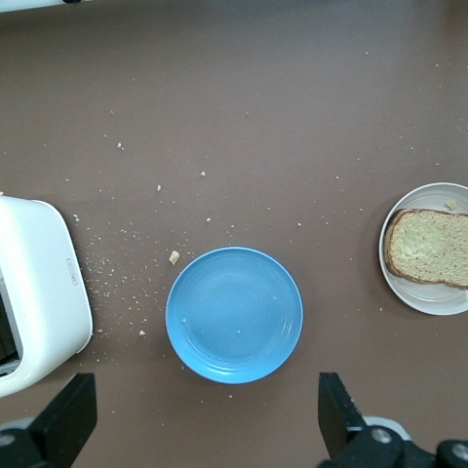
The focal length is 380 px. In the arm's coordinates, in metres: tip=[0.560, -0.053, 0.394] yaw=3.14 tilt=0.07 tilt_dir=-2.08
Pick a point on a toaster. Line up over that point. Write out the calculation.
Toaster: pixel (7, 251)
Where the gripper would land: (217, 273)
Error right in the image ≈ -0.218 m
Error up in the image ≈ 0.048 m
Image right, in the arm's axes = (cos(yaw), sin(yaw)) = (cos(3.14), sin(3.14)) = (-1.000, 0.002)
Image up, in the arm's axes = (-sin(yaw), cos(yaw)) = (-0.002, -1.000)
Move = error right × image right + error up × image up = -0.218 × (-1.000, 0.002) + 0.048 × (-0.002, -1.000) = (0.218, -0.048) m
New position = tip + move = (0.560, -0.053) + (0.218, -0.048) = (0.778, -0.101) m
Distance to move = √(0.218² + (-0.048)²) = 0.223 m
Lined up already (within 0.02 m)? 0.223 ≥ 0.02, so no
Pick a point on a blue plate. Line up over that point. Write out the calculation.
Blue plate: pixel (234, 306)
Where the gripper would land: (217, 273)
Error right in the image ≈ 0.024 m
Error up in the image ≈ -0.051 m
Image right, in the arm's axes = (cos(yaw), sin(yaw)) = (cos(3.14), sin(3.14)) = (-1.000, 0.002)
Image up, in the arm's axes = (-sin(yaw), cos(yaw)) = (-0.002, -1.000)
Move = error right × image right + error up × image up = 0.024 × (-1.000, 0.002) + (-0.051) × (-0.002, -1.000) = (-0.024, 0.051) m
New position = tip + move = (0.560, -0.053) + (-0.024, 0.051) = (0.536, -0.002) m
Distance to move = √((-0.024)² + 0.051²) = 0.056 m
Lined up already (within 0.02 m)? 0.056 ≥ 0.02, so no
